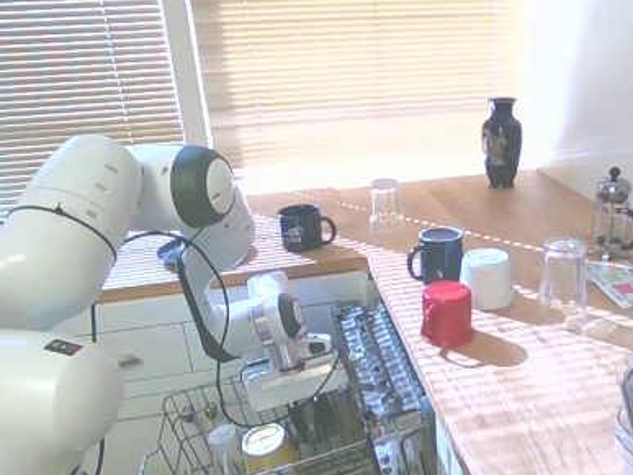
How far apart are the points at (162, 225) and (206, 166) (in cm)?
9.8
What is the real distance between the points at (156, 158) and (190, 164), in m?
0.049
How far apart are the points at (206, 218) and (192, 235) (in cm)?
16.3
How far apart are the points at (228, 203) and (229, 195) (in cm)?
1.0
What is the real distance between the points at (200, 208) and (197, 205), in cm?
0.6
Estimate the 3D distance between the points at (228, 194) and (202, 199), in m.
0.038
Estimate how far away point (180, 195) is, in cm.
75.6
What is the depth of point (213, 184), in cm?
76.6
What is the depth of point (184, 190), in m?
0.753
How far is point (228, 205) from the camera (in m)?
0.793
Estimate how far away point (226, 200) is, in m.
0.786
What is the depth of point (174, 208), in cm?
76.6
